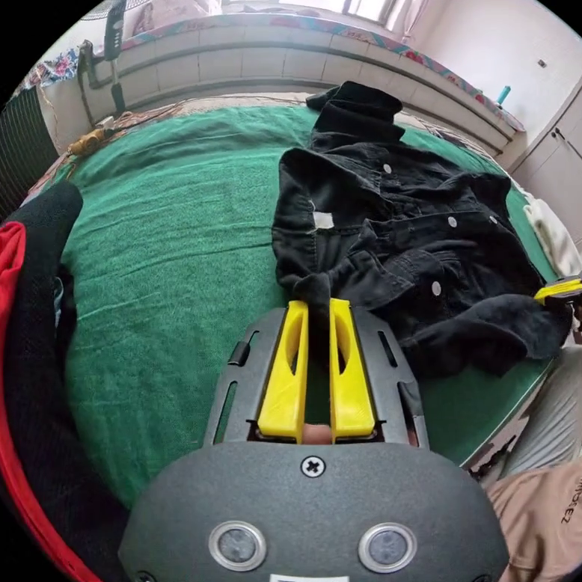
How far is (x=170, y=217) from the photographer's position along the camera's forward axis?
0.25 meters

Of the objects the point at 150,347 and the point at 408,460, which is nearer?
the point at 408,460

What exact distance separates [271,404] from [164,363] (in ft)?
0.55

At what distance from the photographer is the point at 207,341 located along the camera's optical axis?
0.633 ft

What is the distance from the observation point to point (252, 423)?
62 mm

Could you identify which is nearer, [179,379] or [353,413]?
[353,413]

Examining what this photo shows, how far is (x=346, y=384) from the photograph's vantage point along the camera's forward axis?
72 mm

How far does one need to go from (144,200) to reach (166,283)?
0.16 metres

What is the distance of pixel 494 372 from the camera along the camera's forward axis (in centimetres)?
19.4

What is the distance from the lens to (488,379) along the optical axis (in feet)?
0.64

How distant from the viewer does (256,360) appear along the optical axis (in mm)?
85

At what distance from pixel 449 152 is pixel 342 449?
2.574 feet

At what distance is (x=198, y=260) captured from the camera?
0.753 ft

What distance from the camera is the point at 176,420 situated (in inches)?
6.26

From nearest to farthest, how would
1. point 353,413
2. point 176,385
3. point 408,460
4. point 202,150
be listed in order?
point 408,460 < point 353,413 < point 176,385 < point 202,150

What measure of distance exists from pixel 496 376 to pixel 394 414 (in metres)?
0.31

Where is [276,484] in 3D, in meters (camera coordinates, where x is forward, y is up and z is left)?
(0.039, -0.048, 0.006)

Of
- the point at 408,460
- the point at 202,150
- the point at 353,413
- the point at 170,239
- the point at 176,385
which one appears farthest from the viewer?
the point at 202,150

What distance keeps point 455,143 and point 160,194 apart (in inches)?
39.09

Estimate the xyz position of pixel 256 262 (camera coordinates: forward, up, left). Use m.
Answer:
(0.231, 0.031, 0.038)

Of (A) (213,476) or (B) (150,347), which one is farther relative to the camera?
(B) (150,347)

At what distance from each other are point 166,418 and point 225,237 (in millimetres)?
203

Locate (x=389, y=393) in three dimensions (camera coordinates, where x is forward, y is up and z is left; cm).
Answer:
(6.5, -3.8, -3.5)
